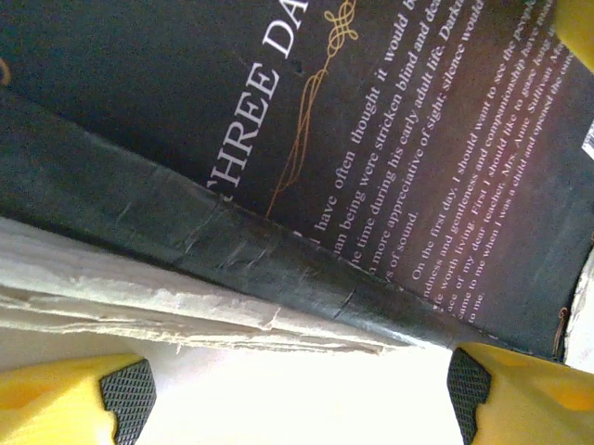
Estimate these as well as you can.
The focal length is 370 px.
Turn the picture a full 360 degrees. Is the barcode located at x=588, y=143 now to the left or right of the book located at x=406, y=133?
right
If the arm must grab whichever item is horizontally nearer the left edge of the image, which does it take, the barcode located at x=588, y=143 or the book located at x=406, y=133?
the book
